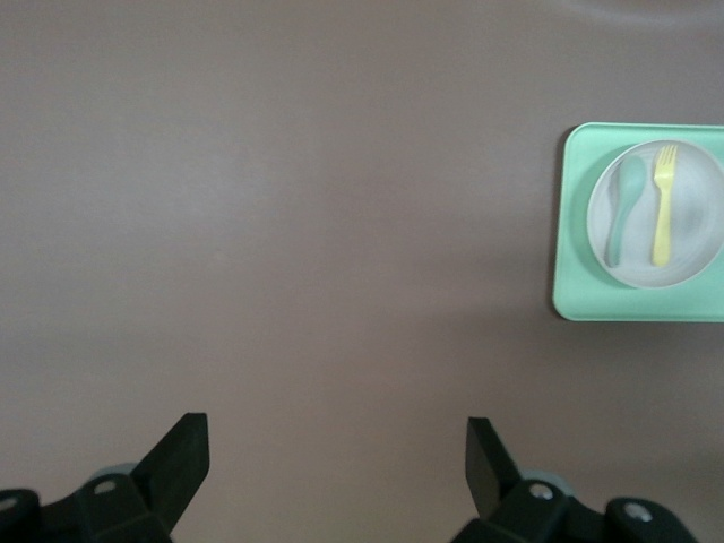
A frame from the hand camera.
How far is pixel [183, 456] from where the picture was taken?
13.0cm
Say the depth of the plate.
59.5cm
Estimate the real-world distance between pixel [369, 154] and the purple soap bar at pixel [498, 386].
The camera can't see the purple soap bar from here.
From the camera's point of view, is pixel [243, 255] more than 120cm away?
no
